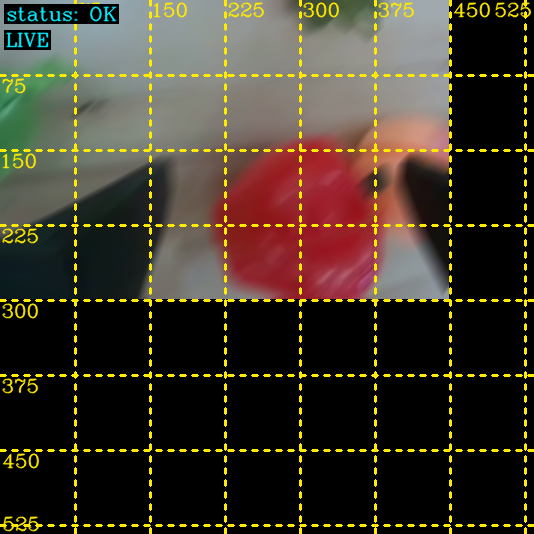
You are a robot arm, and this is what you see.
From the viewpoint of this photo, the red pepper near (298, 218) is 11 centimeters away.
